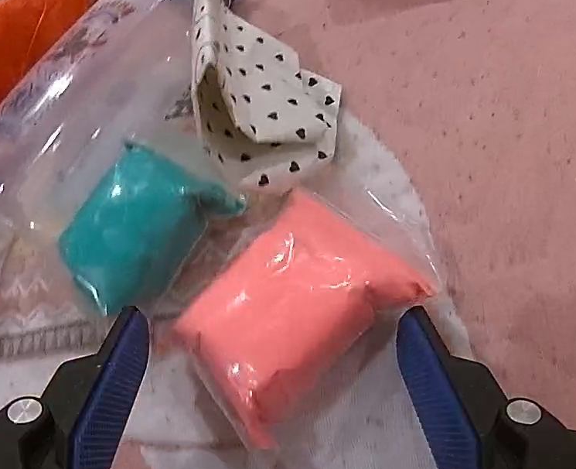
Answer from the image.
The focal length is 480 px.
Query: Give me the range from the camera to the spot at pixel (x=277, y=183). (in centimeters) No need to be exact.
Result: ~14cm.
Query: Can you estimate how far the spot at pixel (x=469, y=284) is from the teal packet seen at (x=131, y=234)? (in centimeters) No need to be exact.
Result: ~10cm.
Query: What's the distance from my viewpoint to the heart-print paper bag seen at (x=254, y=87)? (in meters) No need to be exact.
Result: ~0.15m.
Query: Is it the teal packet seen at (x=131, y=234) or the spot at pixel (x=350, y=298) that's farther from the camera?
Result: The teal packet seen at (x=131, y=234).
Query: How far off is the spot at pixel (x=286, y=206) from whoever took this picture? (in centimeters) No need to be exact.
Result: ~13cm.
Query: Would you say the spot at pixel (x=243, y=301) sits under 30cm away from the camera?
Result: Yes.
